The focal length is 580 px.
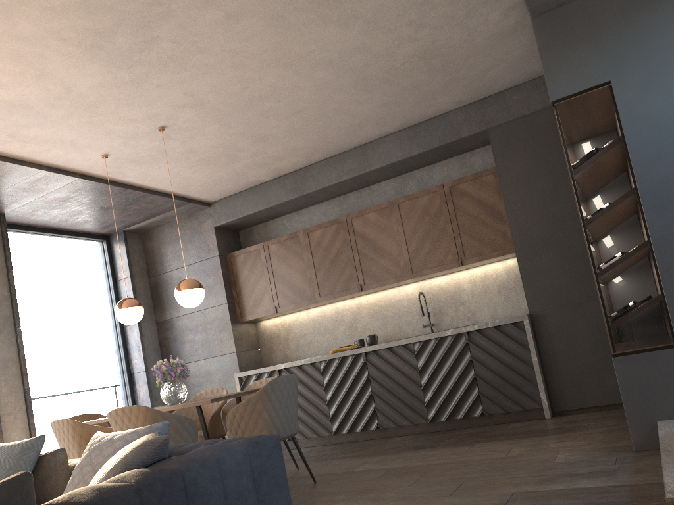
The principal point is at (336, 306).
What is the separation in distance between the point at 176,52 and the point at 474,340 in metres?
3.53

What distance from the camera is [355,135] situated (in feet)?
19.3

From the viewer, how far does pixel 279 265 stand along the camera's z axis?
681 centimetres

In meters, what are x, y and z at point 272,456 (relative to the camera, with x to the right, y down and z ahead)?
(-0.30, 0.69, 2.68)

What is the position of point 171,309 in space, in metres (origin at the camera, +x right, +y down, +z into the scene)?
(-2.11, 0.05, 7.41)

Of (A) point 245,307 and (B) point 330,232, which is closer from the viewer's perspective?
(B) point 330,232

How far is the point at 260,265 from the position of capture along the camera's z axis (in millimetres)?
6940

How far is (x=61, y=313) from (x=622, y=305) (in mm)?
5815

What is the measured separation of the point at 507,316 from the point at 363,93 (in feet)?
8.63

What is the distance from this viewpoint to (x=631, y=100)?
11.3 feet

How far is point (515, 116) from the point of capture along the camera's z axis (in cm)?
541

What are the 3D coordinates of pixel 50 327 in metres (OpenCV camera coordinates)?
(-3.20, 0.25, 6.50)

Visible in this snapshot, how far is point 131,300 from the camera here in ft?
16.4

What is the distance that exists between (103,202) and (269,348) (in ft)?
8.43

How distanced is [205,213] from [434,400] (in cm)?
361

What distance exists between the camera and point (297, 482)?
4.52 meters

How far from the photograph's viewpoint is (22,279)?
633cm

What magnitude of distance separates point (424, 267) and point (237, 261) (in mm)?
2404

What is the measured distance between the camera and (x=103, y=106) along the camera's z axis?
4.34m

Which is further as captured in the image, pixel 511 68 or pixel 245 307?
pixel 245 307

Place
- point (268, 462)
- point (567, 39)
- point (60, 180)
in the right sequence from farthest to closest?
point (60, 180), point (567, 39), point (268, 462)

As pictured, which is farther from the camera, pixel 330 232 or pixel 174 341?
pixel 174 341

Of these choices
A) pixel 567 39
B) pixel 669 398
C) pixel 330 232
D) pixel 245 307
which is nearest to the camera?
pixel 669 398
